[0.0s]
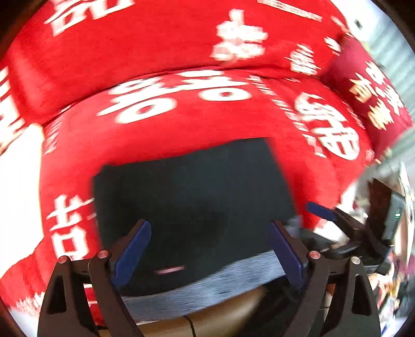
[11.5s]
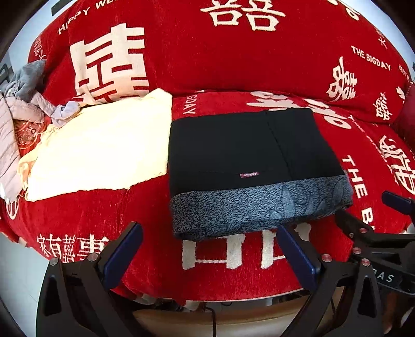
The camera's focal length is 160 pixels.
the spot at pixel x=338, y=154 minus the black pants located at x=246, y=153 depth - 71 millimeters
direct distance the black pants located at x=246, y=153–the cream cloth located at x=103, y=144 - 322 millimeters
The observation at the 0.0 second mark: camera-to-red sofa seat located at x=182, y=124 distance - 299 millimeters
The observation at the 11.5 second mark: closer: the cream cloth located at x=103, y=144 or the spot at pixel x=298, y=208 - the spot at pixel x=298, y=208
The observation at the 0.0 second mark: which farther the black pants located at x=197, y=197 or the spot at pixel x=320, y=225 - the spot at pixel x=320, y=225
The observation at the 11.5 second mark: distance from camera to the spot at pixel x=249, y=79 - 423 millimeters
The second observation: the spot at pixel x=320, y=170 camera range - 182 millimeters
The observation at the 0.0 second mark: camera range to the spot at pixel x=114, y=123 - 282 millimeters
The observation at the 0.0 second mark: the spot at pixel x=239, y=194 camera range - 229 millimeters
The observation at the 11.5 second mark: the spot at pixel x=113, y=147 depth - 313 millimeters
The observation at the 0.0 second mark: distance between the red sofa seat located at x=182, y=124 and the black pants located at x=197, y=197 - 158 millimeters
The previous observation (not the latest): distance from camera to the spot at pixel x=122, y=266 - 66 millimeters
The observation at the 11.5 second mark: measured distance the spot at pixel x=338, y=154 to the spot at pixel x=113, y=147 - 518 millimeters
